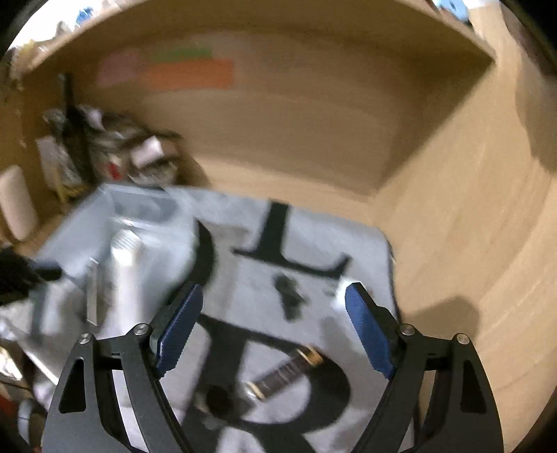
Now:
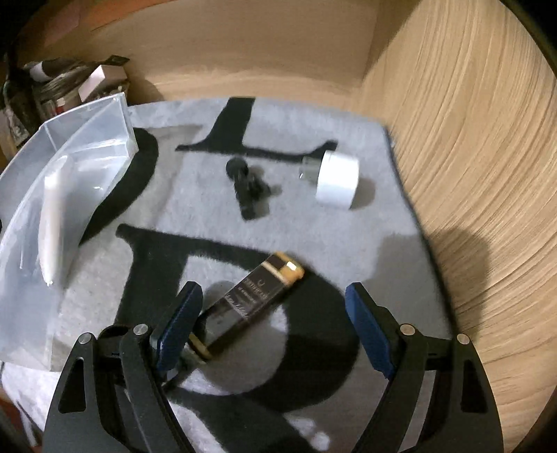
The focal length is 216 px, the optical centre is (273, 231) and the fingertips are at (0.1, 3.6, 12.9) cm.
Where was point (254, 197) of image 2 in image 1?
[292, 304]
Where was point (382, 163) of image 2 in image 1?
[383, 278]
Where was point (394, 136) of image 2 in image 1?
[397, 253]
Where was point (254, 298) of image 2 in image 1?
[291, 369]
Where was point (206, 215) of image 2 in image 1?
[259, 313]
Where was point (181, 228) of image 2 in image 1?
[243, 321]
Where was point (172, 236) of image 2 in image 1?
[237, 327]
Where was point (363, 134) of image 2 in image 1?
[372, 249]
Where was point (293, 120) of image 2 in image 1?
[320, 232]
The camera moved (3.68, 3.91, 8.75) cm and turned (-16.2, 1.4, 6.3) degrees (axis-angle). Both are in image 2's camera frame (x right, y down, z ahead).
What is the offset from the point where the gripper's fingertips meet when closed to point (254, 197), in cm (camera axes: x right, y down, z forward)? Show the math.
Match in image 1: (292, 304)
Lens distortion: too large to triangulate
Depth: about 16.9 cm
Right of the camera = (x - centre x) * depth / focal length = (254 - 273) * 16.9 / 216 = -1.5 cm
Down from the camera = (y - centre y) * depth / focal length = (197 - 231) * 16.9 / 216 = -2.7 cm
Offset = (right, down, depth) - fingertips = (-1.5, -2.7, 16.9) - (0.1, 3.6, 12.9) = (-1.6, -6.3, 4.0) cm
Is that point where the fingertips would close? no
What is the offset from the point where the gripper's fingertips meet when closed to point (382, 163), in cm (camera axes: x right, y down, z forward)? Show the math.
Match in image 1: (383, 278)
Lens distortion: too large to triangulate
Depth: about 20.5 cm
Right of the camera: about 11.8 cm
Down from the camera: about -7.4 cm
Offset = (right, down, depth) - fingertips = (11.8, -7.4, 20.5) - (0.1, 3.6, 12.9) = (11.7, -11.0, 7.6) cm
Is that point where the fingertips would close? no
